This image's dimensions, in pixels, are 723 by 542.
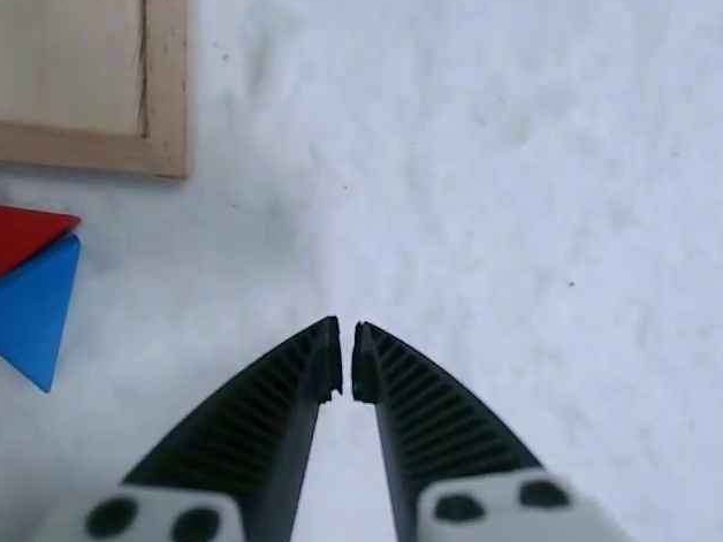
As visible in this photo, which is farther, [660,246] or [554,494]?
[660,246]

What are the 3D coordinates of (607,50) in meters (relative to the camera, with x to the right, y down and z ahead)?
(0.066, -0.060, 0.139)

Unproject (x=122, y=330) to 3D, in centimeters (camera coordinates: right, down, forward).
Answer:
(-7.0, 1.8, 15.6)

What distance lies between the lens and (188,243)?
15.0cm

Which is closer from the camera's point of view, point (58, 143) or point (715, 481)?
point (58, 143)

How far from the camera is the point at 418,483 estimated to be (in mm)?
83

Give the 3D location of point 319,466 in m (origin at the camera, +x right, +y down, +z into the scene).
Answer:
(-0.013, 0.062, 0.167)

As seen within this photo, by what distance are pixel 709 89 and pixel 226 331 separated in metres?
0.154

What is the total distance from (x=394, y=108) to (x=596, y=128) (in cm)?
5.7

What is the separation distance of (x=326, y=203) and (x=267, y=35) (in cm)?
4.6

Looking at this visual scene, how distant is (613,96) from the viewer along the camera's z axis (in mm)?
142

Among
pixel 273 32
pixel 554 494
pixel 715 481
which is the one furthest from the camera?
pixel 715 481

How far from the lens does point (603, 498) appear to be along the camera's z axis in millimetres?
171

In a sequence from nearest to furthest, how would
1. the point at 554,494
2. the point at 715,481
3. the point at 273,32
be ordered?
the point at 554,494 < the point at 273,32 < the point at 715,481

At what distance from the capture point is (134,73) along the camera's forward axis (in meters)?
0.139

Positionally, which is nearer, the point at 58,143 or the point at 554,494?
the point at 554,494

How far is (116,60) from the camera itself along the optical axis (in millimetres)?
138

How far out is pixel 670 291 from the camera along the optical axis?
155mm

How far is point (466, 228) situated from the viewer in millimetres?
150

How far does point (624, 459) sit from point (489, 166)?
106mm

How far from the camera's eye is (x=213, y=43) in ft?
0.451

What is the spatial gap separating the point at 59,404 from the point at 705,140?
205mm

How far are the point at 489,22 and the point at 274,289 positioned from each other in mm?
94
